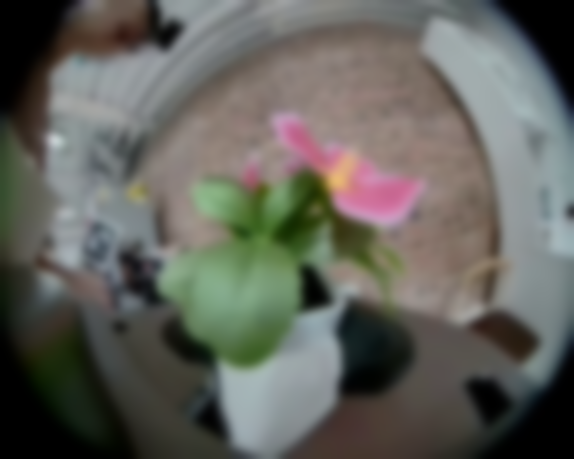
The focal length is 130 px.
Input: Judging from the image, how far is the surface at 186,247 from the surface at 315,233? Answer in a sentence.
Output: A straight line from the surface at 186,247 to the surface at 315,233 would be 1087 mm long.
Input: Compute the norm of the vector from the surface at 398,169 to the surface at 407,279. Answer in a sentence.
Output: The actual distance between the surface at 398,169 and the surface at 407,279 is close to 473 mm.
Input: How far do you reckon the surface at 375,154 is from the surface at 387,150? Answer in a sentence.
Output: distance from the surface at 375,154 to the surface at 387,150 is roughly 58 mm
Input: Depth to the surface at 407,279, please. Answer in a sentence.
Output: The camera sees the surface at 407,279 at a depth of 461 mm.
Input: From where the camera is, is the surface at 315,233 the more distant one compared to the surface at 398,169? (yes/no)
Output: no
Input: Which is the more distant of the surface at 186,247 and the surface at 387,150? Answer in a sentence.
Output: Of the surface at 186,247 and the surface at 387,150, the camera is farther from the surface at 186,247.
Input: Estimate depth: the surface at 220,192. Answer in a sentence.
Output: As far as I can tell, the surface at 220,192 is 73 mm from the camera.
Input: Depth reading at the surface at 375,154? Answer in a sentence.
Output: The surface at 375,154 appears at a camera distance of 468 mm.
